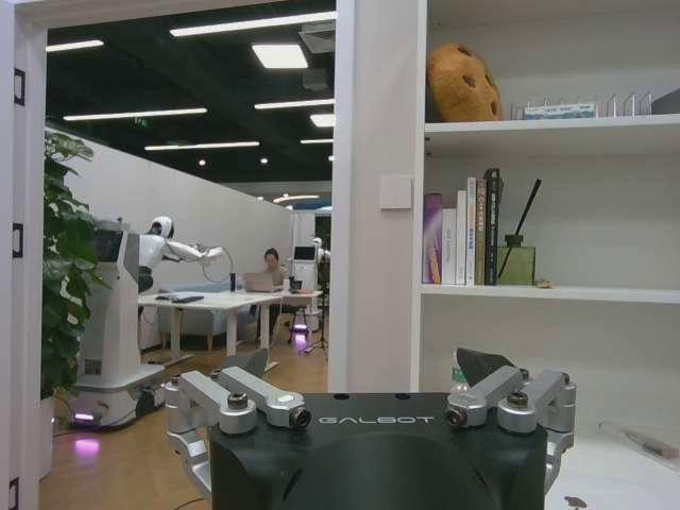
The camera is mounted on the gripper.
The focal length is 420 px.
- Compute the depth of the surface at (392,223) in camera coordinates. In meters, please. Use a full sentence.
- Looking through the camera, the surface at (392,223) is about 1.15 m away.
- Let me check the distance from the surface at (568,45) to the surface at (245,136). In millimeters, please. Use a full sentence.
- The segment joining the surface at (568,45) and the surface at (245,136) has a length of 6192 mm.
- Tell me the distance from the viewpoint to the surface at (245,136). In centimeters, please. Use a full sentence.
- The surface at (245,136) lies at roughly 668 cm from the camera.
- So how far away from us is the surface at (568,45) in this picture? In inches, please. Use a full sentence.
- Along the camera's viewing axis, the surface at (568,45) is 41 in out.
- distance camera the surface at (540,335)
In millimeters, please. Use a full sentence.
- The camera is separated from the surface at (540,335) by 1057 mm.
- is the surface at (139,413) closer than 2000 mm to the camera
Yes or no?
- No.
